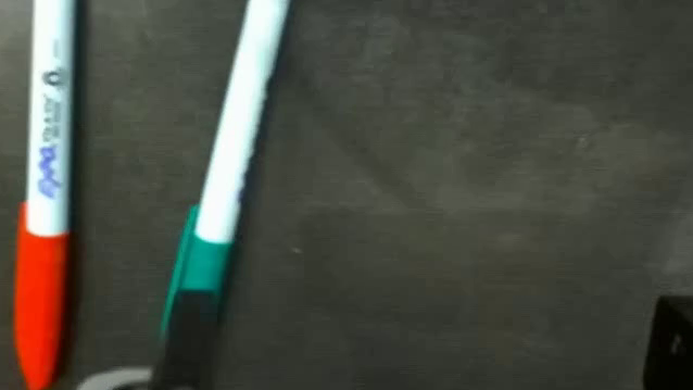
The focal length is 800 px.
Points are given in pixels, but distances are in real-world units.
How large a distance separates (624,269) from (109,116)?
14.8 centimetres

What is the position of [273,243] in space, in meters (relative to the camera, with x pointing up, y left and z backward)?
(-0.014, 0.021, -0.222)

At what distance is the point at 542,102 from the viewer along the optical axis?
212 millimetres

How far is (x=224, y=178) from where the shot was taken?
204 mm

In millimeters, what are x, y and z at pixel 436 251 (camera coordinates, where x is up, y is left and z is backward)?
(-16, -25, -224)

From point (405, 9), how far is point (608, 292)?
0.099 meters

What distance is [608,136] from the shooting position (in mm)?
215

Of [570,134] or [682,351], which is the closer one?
[682,351]

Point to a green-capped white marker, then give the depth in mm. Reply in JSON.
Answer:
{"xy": [248, 82], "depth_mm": 197}

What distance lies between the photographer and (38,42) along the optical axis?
0.639ft

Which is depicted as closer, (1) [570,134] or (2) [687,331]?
(2) [687,331]

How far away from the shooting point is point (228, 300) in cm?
22.8

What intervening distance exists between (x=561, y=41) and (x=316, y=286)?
0.301ft

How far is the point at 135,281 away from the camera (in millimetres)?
225

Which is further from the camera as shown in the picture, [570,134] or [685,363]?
[570,134]

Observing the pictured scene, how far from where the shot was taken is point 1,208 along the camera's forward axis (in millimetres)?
216

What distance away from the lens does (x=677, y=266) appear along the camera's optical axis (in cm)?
22.9

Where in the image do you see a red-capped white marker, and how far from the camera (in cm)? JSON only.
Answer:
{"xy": [49, 93], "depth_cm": 19.7}

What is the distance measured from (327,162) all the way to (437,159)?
0.096 feet
